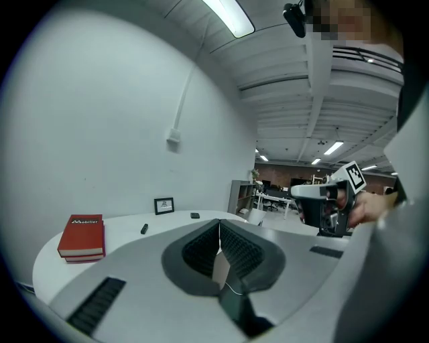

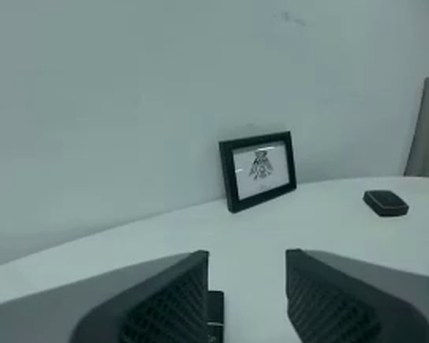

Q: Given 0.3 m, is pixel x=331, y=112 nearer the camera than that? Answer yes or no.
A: No
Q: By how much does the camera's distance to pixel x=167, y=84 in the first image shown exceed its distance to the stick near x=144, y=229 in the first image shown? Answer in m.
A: Approximately 0.178 m
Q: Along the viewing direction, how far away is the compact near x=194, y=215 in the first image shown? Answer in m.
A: Approximately 0.714 m
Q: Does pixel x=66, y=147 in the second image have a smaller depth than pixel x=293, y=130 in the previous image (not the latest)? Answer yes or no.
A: Yes
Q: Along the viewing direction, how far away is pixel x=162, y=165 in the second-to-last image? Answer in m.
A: Approximately 0.691 m
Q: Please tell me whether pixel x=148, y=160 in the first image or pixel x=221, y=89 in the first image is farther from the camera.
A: Pixel x=221, y=89 in the first image
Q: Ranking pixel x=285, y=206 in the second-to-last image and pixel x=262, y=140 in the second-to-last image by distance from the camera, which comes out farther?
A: Pixel x=285, y=206 in the second-to-last image
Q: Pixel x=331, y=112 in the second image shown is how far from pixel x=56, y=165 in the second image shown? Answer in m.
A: Approximately 0.532 m
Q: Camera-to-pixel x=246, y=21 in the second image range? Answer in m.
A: Approximately 0.312 m
